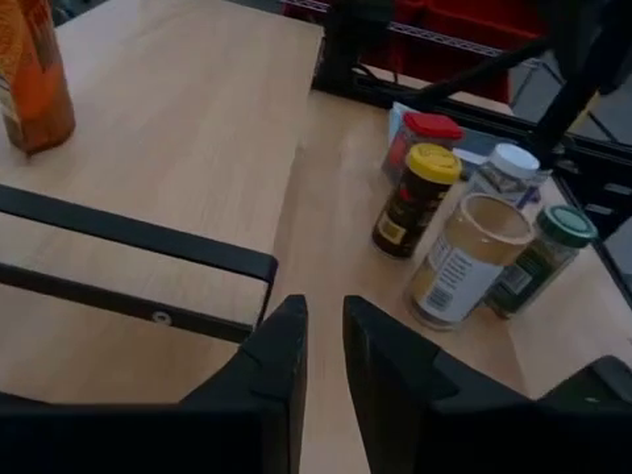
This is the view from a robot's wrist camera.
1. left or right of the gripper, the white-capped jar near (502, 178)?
right
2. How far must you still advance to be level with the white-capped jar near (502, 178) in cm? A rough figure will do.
32
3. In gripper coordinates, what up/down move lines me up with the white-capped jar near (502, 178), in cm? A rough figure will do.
3 down
